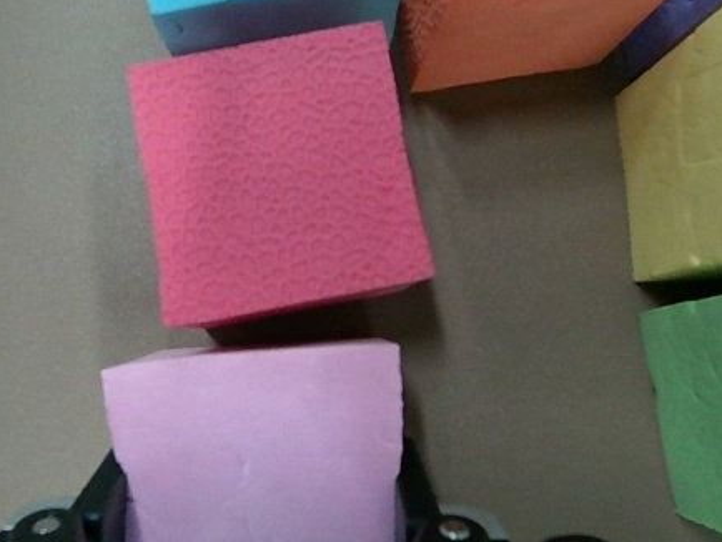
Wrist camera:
farther-by the spot at <463, 39> vs the spot at <160, 499> = 4 centimeters
